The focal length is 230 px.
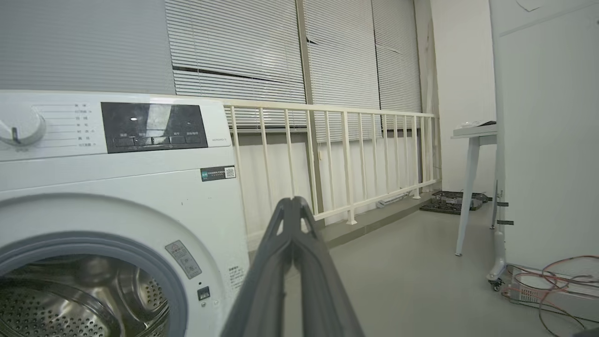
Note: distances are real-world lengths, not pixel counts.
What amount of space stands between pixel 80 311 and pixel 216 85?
3.390ft

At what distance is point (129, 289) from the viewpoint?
59.9 centimetres

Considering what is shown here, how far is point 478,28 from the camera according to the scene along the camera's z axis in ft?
6.509

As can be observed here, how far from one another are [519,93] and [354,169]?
993mm

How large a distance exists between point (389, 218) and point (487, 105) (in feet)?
4.511

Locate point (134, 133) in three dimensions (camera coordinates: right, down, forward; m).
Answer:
(-0.256, -0.048, 0.351)

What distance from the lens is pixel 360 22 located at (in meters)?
1.827

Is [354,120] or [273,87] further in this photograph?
[354,120]

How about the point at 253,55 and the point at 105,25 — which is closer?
the point at 105,25

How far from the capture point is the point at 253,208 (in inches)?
53.31

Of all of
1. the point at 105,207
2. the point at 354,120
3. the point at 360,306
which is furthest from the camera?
the point at 354,120

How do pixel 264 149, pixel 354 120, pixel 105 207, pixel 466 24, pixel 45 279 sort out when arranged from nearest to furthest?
pixel 105 207 → pixel 45 279 → pixel 264 149 → pixel 354 120 → pixel 466 24

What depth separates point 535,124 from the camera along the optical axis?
0.825 metres

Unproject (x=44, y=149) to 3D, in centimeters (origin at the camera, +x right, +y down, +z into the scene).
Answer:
(-33.6, -2.0, 28.7)

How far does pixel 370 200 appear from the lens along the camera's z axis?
1.733 meters

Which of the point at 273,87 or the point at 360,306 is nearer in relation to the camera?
the point at 360,306

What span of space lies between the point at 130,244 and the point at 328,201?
1.341m

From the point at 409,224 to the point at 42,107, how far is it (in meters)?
1.905

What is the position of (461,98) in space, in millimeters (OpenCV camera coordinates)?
(1530, -611, 2133)

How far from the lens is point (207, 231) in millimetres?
401

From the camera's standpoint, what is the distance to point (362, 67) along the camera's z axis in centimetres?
183.7

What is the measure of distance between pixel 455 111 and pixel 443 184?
72.0cm

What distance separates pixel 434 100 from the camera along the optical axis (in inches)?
90.29
